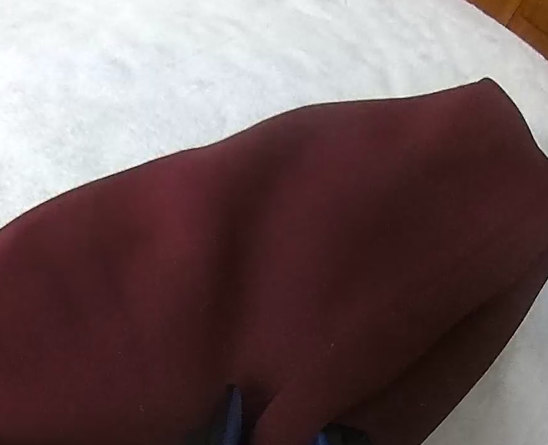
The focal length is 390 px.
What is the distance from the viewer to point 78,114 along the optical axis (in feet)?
0.65

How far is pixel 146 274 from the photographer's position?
0.399 ft

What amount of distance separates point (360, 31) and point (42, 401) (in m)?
0.34

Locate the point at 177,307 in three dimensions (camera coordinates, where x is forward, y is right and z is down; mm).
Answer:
(117, -30, 26)

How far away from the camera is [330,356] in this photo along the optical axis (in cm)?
11.8

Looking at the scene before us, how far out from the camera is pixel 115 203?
13.7cm

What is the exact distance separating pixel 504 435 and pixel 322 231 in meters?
0.11

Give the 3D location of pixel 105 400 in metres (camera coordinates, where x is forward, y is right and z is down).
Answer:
(0.097, -0.050, 0.050)

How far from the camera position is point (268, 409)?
10.4 centimetres

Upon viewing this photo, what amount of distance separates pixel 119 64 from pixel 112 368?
0.679 feet

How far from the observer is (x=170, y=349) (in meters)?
0.11

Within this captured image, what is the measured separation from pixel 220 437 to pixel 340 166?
0.12m

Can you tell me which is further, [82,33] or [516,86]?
[516,86]

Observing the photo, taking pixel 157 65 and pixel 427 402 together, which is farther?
pixel 157 65

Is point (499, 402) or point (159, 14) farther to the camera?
point (159, 14)

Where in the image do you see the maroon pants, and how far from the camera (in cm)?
(212, 271), 12.6 cm

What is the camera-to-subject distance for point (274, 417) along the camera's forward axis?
0.10 meters

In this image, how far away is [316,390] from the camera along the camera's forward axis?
109 millimetres

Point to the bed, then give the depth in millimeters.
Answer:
(149,55), 242 millimeters
